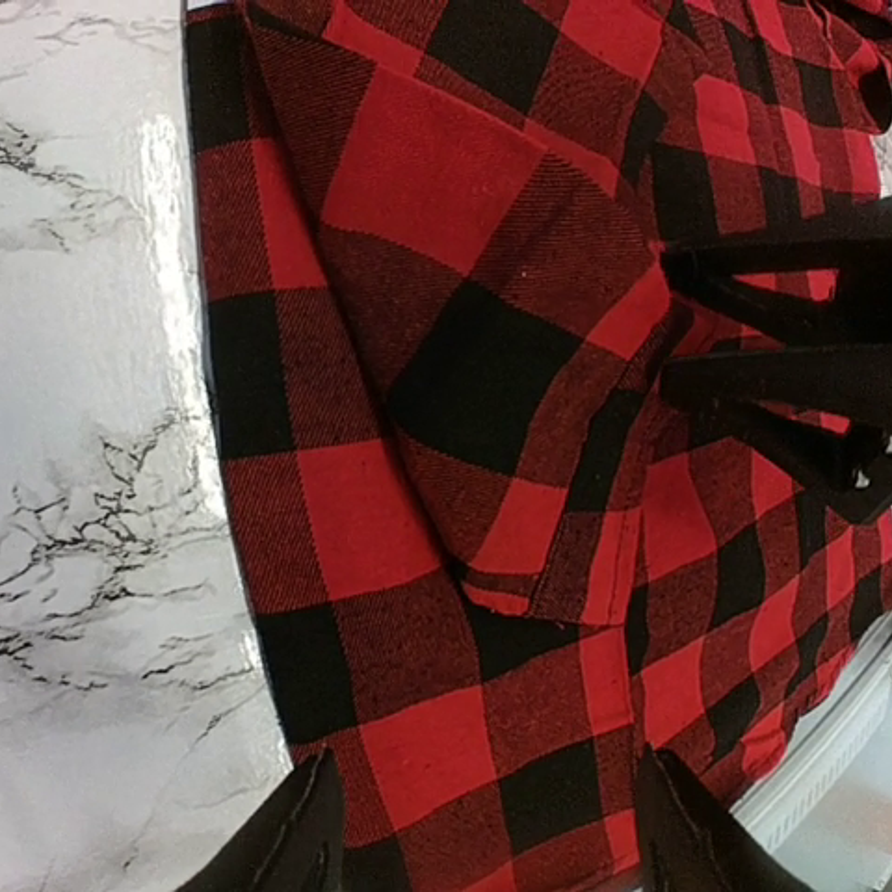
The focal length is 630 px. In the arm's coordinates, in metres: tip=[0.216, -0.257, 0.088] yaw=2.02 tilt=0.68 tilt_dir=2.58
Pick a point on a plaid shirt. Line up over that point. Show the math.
Plaid shirt: at (523, 580)
Going straight down, the gripper lands at: (330, 649)
Offset right in the picture ≈ 0.053 m
Offset up in the picture ≈ 0.012 m
Picture right, in the arm's axes = (cos(yaw), sin(yaw)) = (cos(2.02), sin(2.02)) = (-0.434, 0.901)
Picture up, in the arm's axes = (-sin(yaw), cos(yaw)) = (-0.901, -0.434)
Move = offset right × picture right + offset up × picture up = 0.053 × (-0.434, 0.901) + 0.012 × (-0.901, -0.434) = (-0.034, 0.043) m
Goal = tip + move = (0.216, -0.257) + (-0.034, 0.043) = (0.182, -0.214) m
Distance to move = √((-0.034)² + 0.043²) = 0.055 m
Lined up already (within 0.02 m)? 0.055 ≥ 0.02, so no
